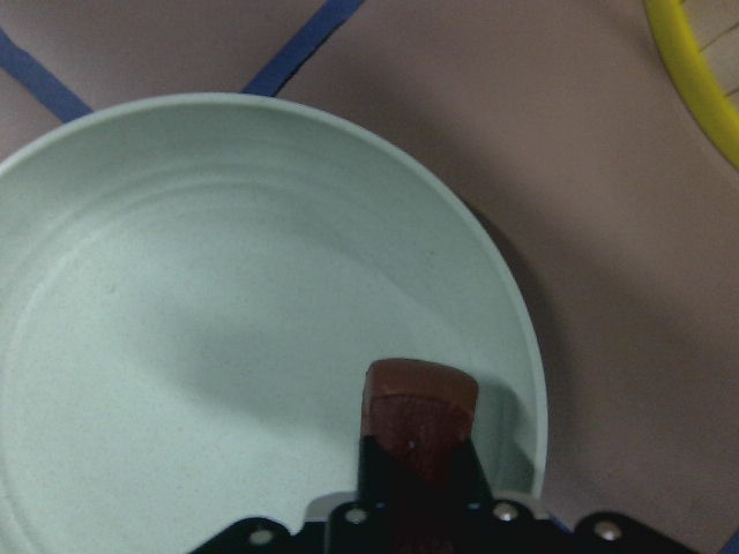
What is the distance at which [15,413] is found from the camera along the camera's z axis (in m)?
0.170

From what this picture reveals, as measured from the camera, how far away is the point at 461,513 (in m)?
0.121

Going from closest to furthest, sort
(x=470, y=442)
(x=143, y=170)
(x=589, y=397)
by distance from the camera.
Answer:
1. (x=470, y=442)
2. (x=143, y=170)
3. (x=589, y=397)

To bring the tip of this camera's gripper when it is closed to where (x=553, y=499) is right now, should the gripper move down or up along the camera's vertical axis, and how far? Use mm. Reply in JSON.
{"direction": "down", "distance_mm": 20}

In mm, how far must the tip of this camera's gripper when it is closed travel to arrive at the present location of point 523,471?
35

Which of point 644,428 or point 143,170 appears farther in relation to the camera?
point 644,428

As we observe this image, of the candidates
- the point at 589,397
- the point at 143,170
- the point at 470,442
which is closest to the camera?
the point at 470,442

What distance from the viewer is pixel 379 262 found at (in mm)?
182

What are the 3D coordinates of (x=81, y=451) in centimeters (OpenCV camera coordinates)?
(-9.6, 5.7, 17.4)

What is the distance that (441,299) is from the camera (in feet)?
0.590

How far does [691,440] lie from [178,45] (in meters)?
0.229

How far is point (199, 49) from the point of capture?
184 millimetres

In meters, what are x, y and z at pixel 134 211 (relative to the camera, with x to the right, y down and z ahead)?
(-0.078, -0.021, 0.174)

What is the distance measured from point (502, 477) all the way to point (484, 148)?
0.367 ft

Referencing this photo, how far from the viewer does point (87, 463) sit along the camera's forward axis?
0.174 m

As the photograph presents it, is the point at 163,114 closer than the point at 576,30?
Yes

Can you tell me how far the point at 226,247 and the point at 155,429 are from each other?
0.065 m

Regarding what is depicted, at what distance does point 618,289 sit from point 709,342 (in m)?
0.040

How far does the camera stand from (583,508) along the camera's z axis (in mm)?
189

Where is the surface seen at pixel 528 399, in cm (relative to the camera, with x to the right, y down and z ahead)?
(4.8, 3.9, 16.7)

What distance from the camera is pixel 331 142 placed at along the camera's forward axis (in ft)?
0.542

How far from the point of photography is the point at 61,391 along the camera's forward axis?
17.3 centimetres

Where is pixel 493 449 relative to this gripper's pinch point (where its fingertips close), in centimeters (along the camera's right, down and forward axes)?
(2.7, -0.2, 1.5)

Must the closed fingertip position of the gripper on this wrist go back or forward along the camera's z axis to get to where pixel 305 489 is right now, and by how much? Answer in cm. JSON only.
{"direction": "forward", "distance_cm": 1.9}

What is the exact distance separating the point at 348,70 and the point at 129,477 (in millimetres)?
156

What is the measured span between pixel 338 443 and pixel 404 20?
0.492ft

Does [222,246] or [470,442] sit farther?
[222,246]
